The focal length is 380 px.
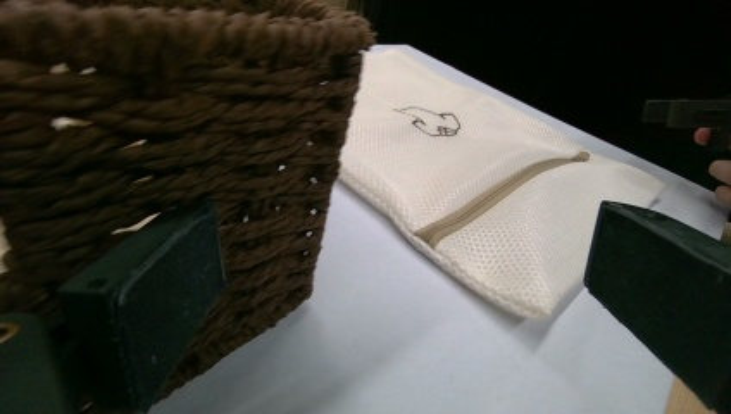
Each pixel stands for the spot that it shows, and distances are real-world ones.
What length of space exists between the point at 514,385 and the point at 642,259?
121mm

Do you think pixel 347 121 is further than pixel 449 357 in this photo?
No

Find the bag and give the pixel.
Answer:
(483, 173)

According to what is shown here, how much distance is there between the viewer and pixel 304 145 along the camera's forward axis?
0.380ft

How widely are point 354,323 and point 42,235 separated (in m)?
0.127

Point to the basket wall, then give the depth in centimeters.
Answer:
(171,130), 8.3 centimeters

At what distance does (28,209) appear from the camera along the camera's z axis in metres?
0.073

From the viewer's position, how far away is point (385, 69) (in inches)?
18.79

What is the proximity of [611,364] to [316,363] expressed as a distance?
0.154 metres

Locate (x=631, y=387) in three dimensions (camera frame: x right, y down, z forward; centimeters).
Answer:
(13.2, 9.0, 18.5)

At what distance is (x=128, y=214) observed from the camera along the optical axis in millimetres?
75

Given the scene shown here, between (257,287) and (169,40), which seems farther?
(257,287)

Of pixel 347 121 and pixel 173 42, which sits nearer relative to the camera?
pixel 173 42

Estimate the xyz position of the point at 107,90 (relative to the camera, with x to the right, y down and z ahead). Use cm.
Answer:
(-5.1, -2.3, 7.3)

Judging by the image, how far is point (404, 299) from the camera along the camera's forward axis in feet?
0.642

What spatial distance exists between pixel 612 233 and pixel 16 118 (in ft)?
0.391

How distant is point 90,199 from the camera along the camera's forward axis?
80mm

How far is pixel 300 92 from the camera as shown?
0.335 feet

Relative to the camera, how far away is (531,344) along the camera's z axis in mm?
192
